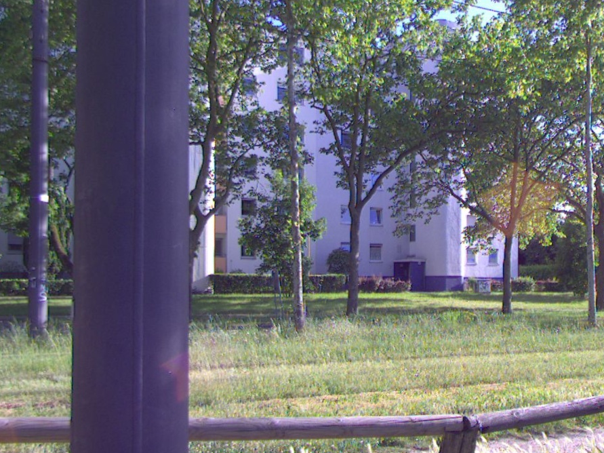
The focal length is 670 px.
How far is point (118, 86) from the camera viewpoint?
1.95 meters

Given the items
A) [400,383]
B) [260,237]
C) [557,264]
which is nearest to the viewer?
[400,383]

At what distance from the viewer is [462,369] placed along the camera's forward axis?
368 inches

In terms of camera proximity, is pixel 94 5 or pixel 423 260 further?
pixel 423 260

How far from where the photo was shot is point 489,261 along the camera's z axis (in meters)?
58.3

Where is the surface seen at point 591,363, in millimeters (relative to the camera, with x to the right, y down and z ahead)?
(4503, 2053, 9795)

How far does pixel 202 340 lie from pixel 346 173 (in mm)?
14391

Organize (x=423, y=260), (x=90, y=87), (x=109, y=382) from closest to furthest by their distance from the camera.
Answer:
(x=90, y=87) → (x=109, y=382) → (x=423, y=260)

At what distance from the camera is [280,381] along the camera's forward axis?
8257 mm

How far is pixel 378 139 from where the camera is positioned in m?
28.9

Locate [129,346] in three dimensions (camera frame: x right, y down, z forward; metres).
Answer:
(-2.73, 1.87, 11.11)

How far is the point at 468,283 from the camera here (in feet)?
170

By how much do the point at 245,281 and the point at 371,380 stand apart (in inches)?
1351

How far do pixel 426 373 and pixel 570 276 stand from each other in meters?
42.6

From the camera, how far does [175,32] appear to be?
6.94ft

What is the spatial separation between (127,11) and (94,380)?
21.6 feet

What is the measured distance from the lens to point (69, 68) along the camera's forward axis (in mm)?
1947

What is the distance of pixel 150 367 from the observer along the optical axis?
10.0 metres

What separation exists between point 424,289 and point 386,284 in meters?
4.68

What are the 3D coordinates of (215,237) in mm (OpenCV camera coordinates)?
(-6011, 806, 49170)

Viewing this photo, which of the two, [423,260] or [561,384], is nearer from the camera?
[561,384]

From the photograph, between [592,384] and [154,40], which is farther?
[592,384]

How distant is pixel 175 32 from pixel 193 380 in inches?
260
